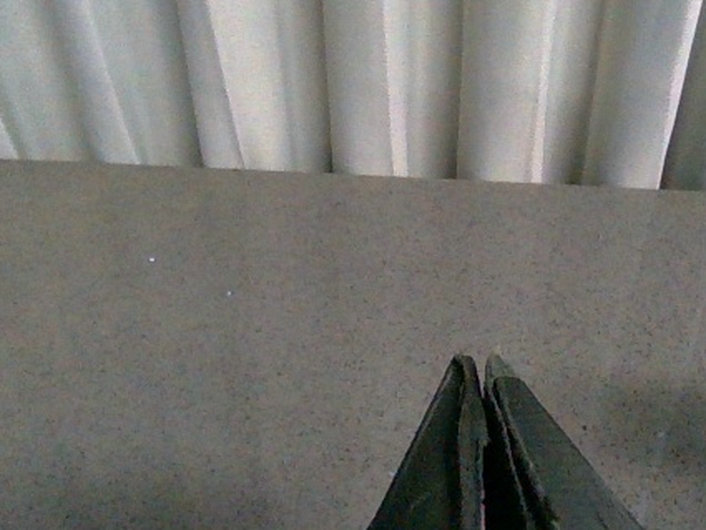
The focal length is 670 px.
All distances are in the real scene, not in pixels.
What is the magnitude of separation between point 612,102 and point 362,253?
0.936ft

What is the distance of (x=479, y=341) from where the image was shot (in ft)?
1.546

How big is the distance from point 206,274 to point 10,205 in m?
0.256

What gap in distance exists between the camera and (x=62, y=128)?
738mm

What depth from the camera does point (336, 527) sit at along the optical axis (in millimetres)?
352

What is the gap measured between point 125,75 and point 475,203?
37.1cm

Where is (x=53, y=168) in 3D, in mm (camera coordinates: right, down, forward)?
(-327, -107, 757)

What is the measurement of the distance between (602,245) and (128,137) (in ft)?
1.608

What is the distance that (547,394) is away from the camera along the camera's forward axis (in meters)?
0.423

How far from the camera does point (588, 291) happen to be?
1.690ft

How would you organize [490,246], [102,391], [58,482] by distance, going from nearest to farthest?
[58,482] → [102,391] → [490,246]

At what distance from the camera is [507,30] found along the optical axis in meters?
0.581

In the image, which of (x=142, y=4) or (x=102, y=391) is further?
(x=142, y=4)

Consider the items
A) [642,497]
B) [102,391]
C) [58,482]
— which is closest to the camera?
[642,497]

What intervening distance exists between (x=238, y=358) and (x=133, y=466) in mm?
101

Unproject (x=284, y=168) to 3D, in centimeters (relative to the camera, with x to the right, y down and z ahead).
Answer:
(-7.3, -10.6, 73.2)

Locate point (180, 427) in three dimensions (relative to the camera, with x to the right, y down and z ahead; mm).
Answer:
(-104, 99, 420)

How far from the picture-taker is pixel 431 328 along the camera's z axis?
0.487 meters

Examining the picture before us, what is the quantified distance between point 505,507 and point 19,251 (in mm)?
611

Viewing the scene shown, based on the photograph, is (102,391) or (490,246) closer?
(102,391)

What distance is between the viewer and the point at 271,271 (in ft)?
1.842

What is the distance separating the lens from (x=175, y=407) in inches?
17.10
